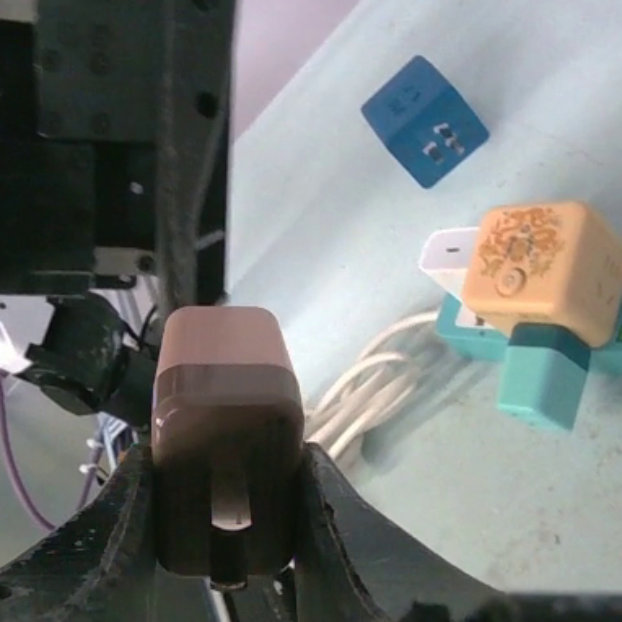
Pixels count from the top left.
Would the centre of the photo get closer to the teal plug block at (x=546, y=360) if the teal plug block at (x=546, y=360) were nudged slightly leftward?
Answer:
yes
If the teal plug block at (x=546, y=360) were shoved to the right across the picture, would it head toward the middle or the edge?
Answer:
the edge
